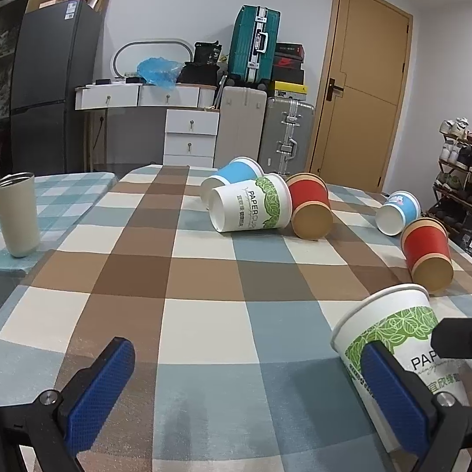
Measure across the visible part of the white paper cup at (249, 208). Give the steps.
True size ~ 6.4 cm
Edge pixels: (247, 180), (252, 229)
Size in pixels = sqrt((252 - 247)**2 + (229 - 180)**2) = 49 px
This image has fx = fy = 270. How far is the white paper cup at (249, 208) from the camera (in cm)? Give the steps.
Depth = focal length * true size / size in pixels = 270 * 6.4 / 49 = 35.3 cm
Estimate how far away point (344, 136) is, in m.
2.520
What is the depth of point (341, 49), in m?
2.033
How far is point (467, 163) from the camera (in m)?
1.448
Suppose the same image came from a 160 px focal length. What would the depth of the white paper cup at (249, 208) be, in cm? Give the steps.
Depth = focal length * true size / size in pixels = 160 * 6.4 / 49 = 20.9 cm
